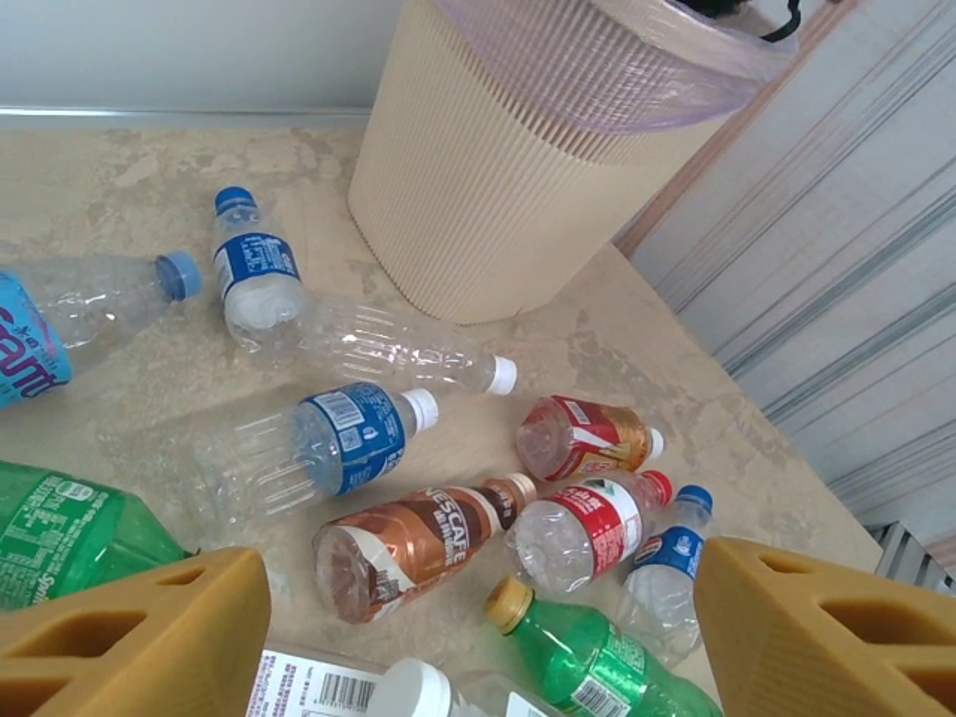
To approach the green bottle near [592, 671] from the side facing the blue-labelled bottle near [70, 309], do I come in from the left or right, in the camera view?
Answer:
left
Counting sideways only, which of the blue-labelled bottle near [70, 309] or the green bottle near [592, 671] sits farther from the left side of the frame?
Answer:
the green bottle
